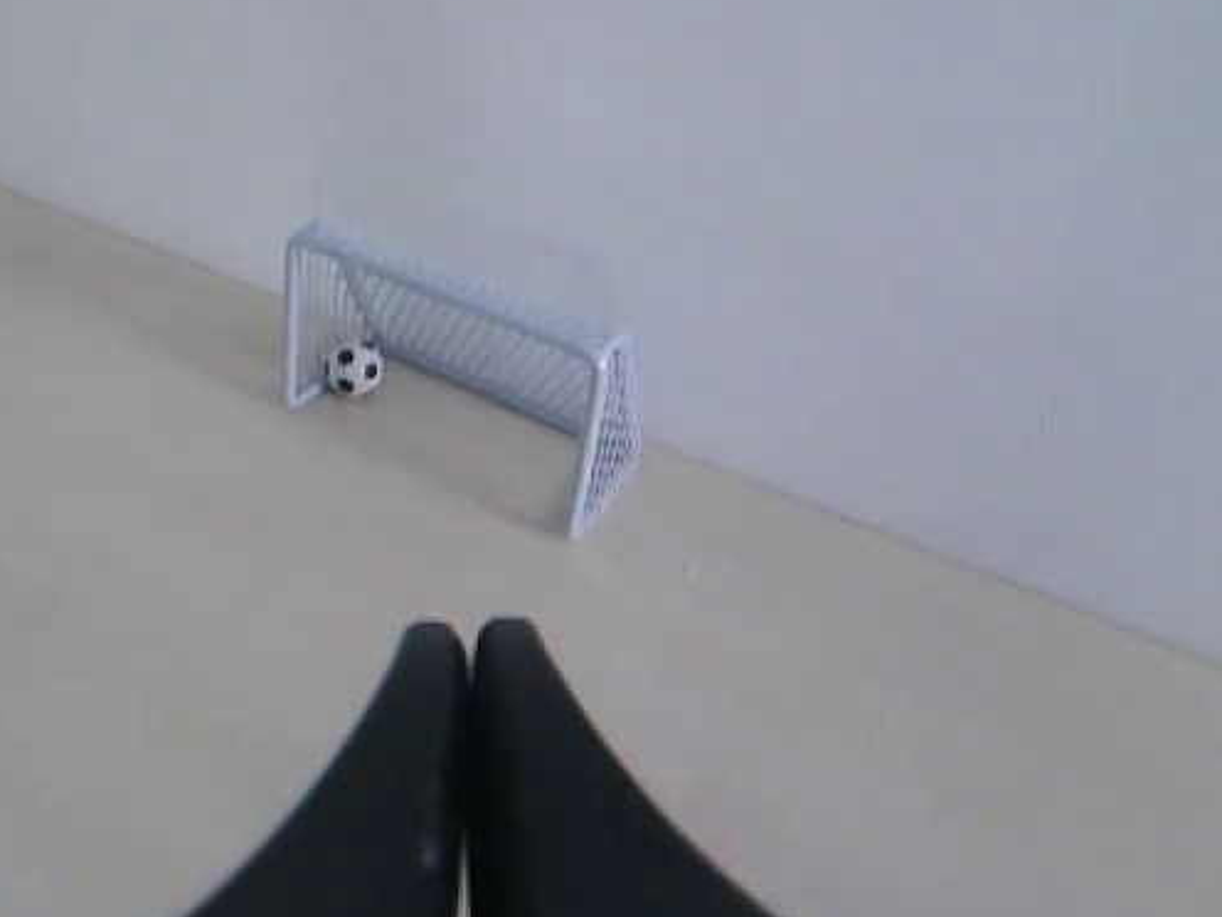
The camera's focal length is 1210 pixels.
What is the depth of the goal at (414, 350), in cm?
69.5
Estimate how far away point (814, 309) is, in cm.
63.5
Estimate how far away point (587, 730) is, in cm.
9.5
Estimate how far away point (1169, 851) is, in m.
0.543
